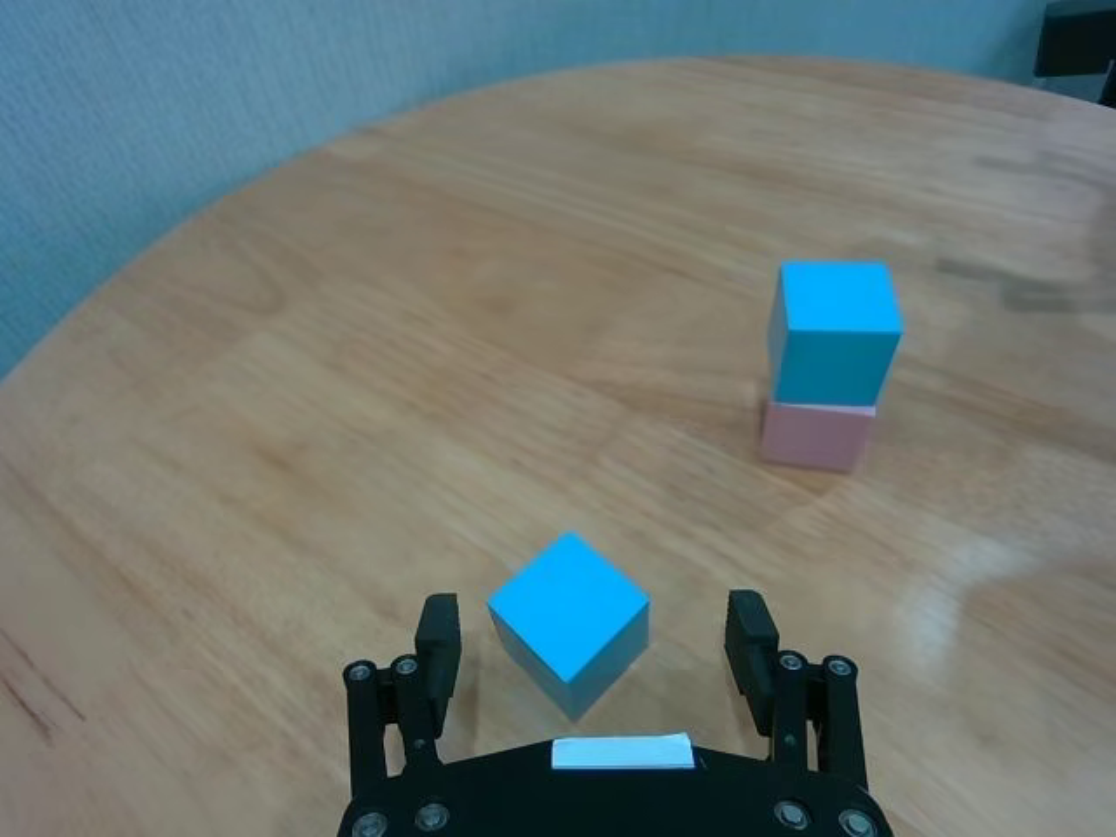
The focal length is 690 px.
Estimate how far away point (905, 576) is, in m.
0.200
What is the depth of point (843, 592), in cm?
19.9
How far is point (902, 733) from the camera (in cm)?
17.3
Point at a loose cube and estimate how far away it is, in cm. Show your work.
Pixel: (571, 614)
Edges: (523, 566), (622, 672)
Apparent size = √((622 − 523)² + (672 − 566)²) = 145 px
True size ≈ 3.9 cm
Distance from the camera = focal length × true size / apparent size = 690 × 3.9 / 145 = 18.6 cm
